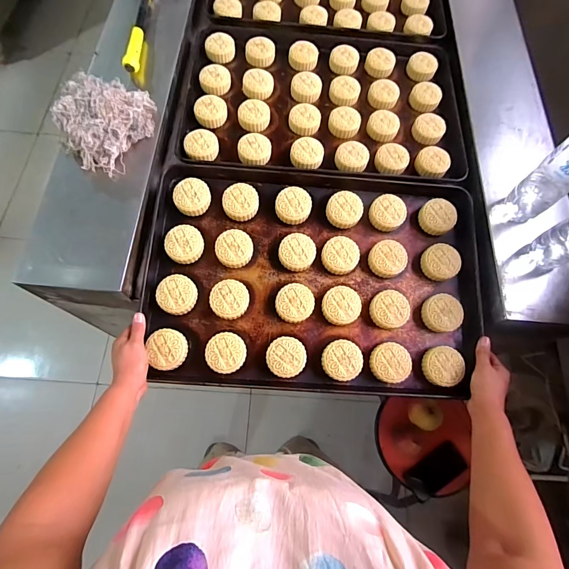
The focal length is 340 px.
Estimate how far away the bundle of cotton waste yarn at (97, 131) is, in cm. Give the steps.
Edges: (57, 95), (153, 136)
Actual span ≈ 20.0 cm
Span in pixels = √((153 − 57)² + (136 − 95)²) = 104 px
Distance = focal length × actual span ÷ span in pixels = 340 × 20.0 ÷ 104 = 65.4 cm
